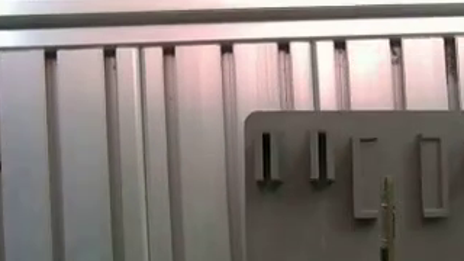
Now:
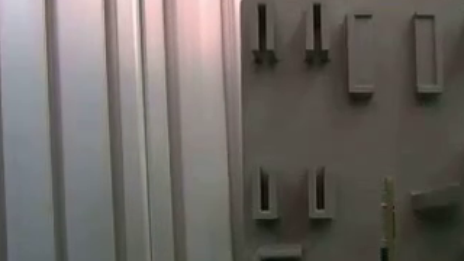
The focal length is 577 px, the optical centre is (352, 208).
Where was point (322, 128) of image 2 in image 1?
[327, 250]
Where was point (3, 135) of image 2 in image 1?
[6, 259]
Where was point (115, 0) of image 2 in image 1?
[117, 119]
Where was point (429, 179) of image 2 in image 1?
out of view
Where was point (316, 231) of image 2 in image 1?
out of view
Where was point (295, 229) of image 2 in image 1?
out of view
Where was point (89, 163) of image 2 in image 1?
out of view
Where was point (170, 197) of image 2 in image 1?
out of view
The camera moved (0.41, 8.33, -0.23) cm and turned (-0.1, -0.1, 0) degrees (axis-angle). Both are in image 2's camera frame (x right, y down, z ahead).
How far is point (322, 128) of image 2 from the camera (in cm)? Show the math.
Match in image 1: (327, 250)
Lens distortion: small
Corrected for the turn = (327, 250) rotated by (0.1, 0.1, 0) degrees = (328, 249)
Parallax in y = 249 - 128 = 121 px
Pixels from centre = 249 - 208 = 41 px
Depth = (focal length * move down - pixels from centre * move ahead) / parallax = (577 * 8.33 - 41 * (-0.23)) / 121 = (4806.41 - (-9.43)) / 121 = 4815.84 / 121 = 39.8 cm
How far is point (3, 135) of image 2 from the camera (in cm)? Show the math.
Match in image 1: (6, 259)
Lens distortion: too large to triangulate
Depth by eye ~ 38.7 cm
